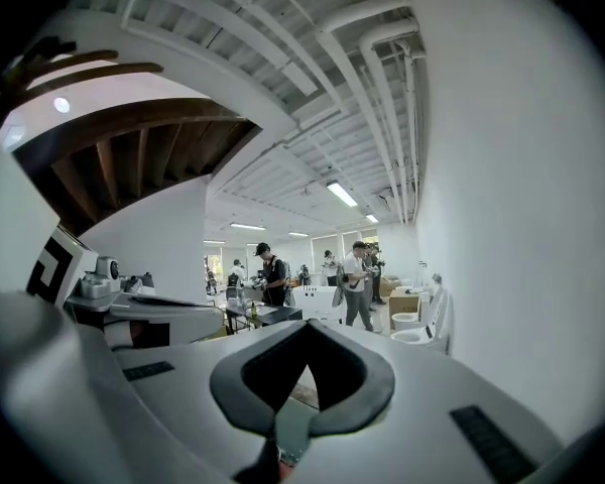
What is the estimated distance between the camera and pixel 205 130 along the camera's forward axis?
1.000 metres

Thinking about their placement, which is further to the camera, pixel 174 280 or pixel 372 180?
pixel 372 180

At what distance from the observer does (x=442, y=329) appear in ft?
3.555

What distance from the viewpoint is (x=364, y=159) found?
2057 mm

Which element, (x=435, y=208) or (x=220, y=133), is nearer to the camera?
(x=220, y=133)

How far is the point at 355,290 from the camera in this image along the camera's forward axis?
2.281m

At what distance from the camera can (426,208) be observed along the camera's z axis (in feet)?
7.035

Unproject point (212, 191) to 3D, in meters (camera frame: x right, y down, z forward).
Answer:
(-1.444, -0.816, 2.199)

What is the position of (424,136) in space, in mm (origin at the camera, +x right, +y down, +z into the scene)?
(1281, -1141, 1170)

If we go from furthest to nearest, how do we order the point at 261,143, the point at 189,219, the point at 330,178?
the point at 330,178, the point at 189,219, the point at 261,143

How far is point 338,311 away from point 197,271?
10.873ft

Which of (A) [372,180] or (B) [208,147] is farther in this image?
(A) [372,180]

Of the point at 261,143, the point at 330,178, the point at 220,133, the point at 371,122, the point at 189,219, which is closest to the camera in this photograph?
the point at 371,122

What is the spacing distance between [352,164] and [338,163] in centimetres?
23.5

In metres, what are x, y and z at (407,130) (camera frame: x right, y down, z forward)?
(1.251, -1.357, 1.372)

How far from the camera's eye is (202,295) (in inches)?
71.42

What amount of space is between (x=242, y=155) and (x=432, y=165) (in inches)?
82.81

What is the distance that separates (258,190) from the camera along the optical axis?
9.302 feet

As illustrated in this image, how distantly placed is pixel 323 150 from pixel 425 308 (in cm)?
243.0

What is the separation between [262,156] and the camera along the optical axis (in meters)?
1.582

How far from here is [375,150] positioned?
1.848 m

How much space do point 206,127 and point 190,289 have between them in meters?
1.838

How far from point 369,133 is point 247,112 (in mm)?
1395
